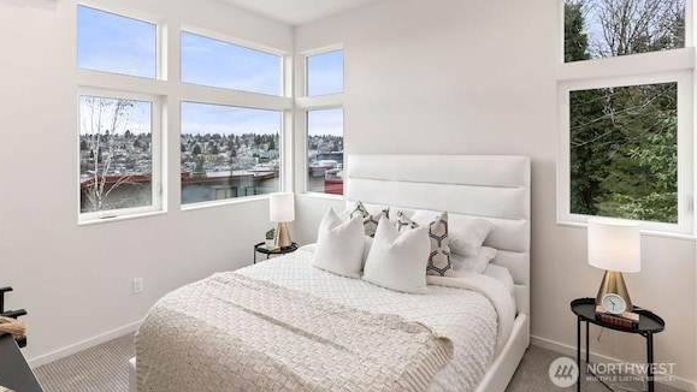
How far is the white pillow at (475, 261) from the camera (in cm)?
262.5
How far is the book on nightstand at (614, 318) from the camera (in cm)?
214.5
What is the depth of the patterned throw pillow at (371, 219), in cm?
292.6
